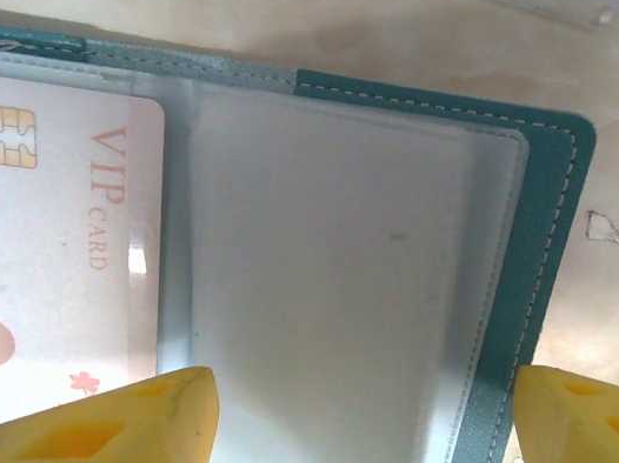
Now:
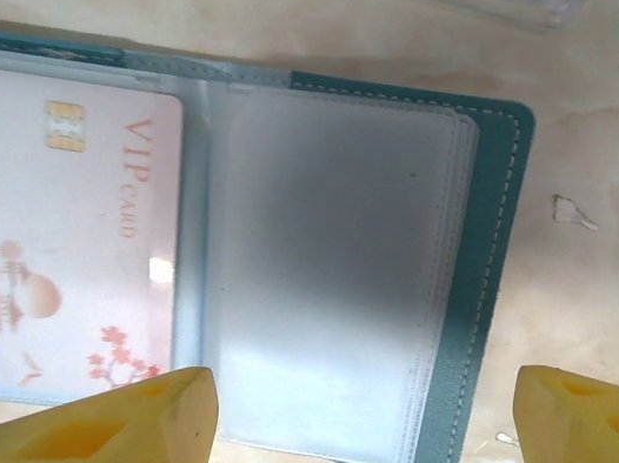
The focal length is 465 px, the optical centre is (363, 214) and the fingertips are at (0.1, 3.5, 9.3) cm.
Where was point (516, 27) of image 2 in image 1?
[561, 23]
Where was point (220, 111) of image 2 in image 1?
[208, 117]
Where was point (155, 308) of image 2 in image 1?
[135, 350]
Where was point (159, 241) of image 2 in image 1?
[138, 273]
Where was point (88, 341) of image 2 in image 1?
[53, 389]
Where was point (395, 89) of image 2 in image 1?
[426, 95]
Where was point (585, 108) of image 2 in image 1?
out of view
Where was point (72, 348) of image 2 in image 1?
[32, 397]
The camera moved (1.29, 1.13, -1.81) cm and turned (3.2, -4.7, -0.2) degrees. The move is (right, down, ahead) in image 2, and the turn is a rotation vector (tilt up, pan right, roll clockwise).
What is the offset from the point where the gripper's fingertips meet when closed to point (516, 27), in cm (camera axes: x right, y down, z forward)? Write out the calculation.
In image 1: (561, 23)
Lens distortion: small
Corrected for the turn = (561, 23) rotated by (-3.2, 4.7, 0.2) degrees = (604, 47)
Disparity in x = 604 - 516 = 88 px
Pixels from centre = 604 - 363 = 241 px
Depth = (focal length * move right - pixels from centre * move ahead) / disparity = (465 * 1.29 - 241 * (-1.81)) / 88 = (599.85 - (-436.21)) / 88 = 1036.06 / 88 = 11.8 cm
Right of the camera = (x - centre x) * depth / focal length = (516 - 363) * 11.8 / 465 = 3.9 cm
Down from the camera = (y - centre y) * depth / focal length = (27 - 214) * 11.8 / 465 = -4.7 cm
Offset = (right, down, depth) - fingertips = (3.9, -4.7, 11.8) - (0.1, 3.5, 9.3) = (3.8, -8.2, 2.5) cm
Between the fingers? no
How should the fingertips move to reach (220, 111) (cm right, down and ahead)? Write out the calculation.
In image 1: (208, 117)
Lens distortion: small
Corrected for the turn = (208, 117) rotated by (-3.2, 4.7, 0.2) degrees = (251, 145)
Disparity in y = 145 - 111 = 34 px
Pixels from centre = 145 - 214 = -69 px
Depth = (focal length * move down - pixels from centre * move ahead) / disparity = (465 * 1.13 - (-69) * (-1.81)) / 34 = (525.45 - 124.89) / 34 = 400.56 / 34 = 11.8 cm
Right of the camera = (x - centre x) * depth / focal length = (220 - 363) * 11.8 / 465 = -3.6 cm
Down from the camera = (y - centre y) * depth / focal length = (111 - 214) * 11.8 / 465 = -2.6 cm
Offset = (right, down, depth) - fingertips = (-3.6, -2.6, 11.8) - (0.1, 3.5, 9.3) = (-3.7, -6.1, 2.5) cm
Between the fingers? no
